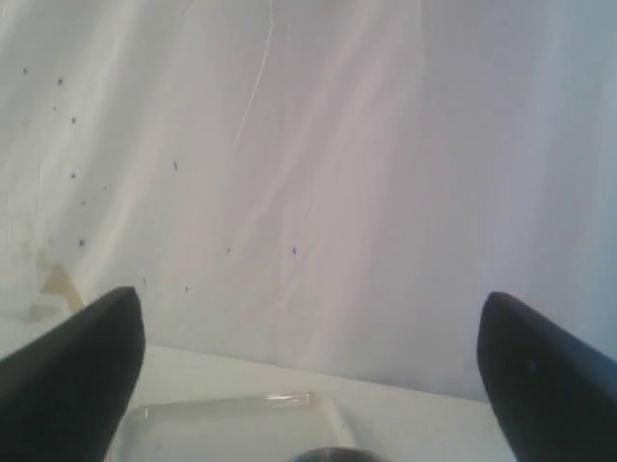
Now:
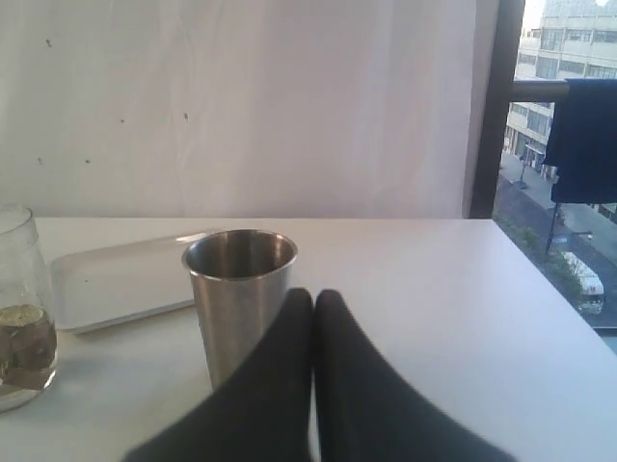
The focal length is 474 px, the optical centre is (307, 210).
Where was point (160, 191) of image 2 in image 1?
[256, 329]
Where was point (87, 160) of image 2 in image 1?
[186, 287]
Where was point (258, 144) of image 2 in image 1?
[370, 290]
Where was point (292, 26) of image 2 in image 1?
[421, 165]
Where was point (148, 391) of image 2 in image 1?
out of view
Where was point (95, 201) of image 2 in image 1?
[188, 333]
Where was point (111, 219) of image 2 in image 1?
[200, 356]
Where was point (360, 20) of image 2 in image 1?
[502, 163]
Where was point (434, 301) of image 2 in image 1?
out of view
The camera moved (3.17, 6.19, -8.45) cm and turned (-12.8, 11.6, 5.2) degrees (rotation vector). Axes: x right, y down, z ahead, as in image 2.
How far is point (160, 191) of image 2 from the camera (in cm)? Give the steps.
Match in image 1: (256, 329)
Lens distortion: small
Without the rotation = (256, 329) rotated by (12.8, -11.6, -5.2) degrees = (165, 232)
Parallax in y = 232 - 191 = 41 px
Pixels from centre = 232 - 210 = 22 px
Depth = (focal length * move down - pixels from centre * move ahead) / parallax = (474 * 6.19 - 22 * (-8.45)) / 41 = (2934.06 - (-185.9)) / 41 = 3119.96 / 41 = 76.1 cm
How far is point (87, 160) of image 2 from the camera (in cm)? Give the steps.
Match in image 1: (186, 287)
Lens distortion: small
Without the rotation = (186, 287) rotated by (12.8, -11.6, -5.2) degrees = (82, 198)
Parallax in y = 198 - 160 = 38 px
Pixels from centre = 198 - 210 = -12 px
Depth = (focal length * move down - pixels from centre * move ahead) / parallax = (474 * 6.19 - (-12) * (-8.45)) / 38 = (2934.06 - 101.4) / 38 = 2832.66 / 38 = 74.5 cm
